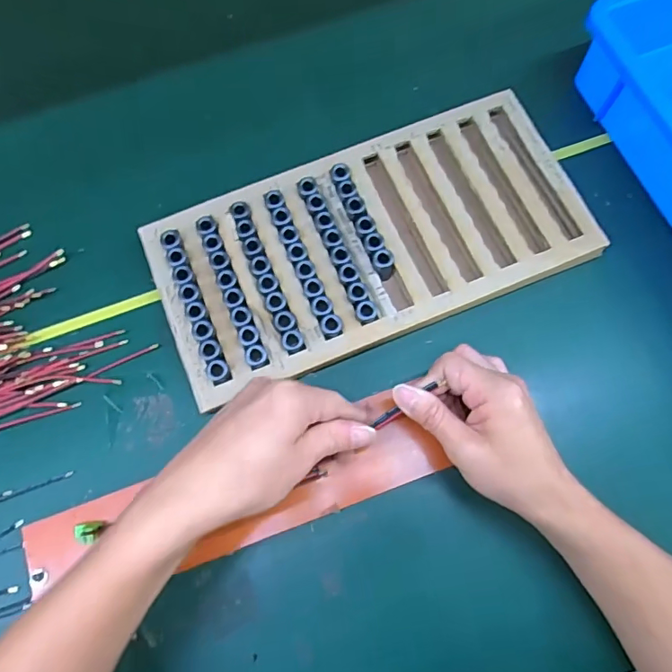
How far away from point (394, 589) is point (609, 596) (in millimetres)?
150

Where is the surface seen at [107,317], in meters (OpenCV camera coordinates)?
(-0.199, -0.016, 0.437)

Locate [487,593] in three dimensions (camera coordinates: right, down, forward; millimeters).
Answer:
(117, 198, 387)

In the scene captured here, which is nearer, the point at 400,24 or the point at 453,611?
the point at 453,611

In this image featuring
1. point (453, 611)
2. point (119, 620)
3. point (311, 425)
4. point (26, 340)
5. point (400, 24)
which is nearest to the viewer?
point (119, 620)

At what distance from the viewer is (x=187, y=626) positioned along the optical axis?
368 mm

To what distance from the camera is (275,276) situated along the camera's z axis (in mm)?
417

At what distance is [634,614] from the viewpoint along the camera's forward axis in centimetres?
32.2

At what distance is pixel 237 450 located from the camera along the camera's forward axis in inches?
11.51

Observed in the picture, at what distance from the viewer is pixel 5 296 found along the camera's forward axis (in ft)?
1.453

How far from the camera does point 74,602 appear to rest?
25.8cm

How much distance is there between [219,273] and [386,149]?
0.606 feet

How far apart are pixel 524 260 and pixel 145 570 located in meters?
0.349

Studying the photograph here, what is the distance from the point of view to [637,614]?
0.320 m

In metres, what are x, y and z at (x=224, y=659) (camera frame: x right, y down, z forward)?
(-0.080, 0.232, 0.360)

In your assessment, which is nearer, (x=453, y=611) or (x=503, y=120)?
(x=453, y=611)

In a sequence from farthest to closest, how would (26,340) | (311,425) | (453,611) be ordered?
(26,340) → (453,611) → (311,425)

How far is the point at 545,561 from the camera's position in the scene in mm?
377

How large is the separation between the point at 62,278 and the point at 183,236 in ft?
0.387

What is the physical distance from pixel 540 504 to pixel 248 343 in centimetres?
23.7

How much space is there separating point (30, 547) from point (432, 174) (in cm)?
43.8

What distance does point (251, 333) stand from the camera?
1.305ft

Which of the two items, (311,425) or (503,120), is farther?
(503,120)
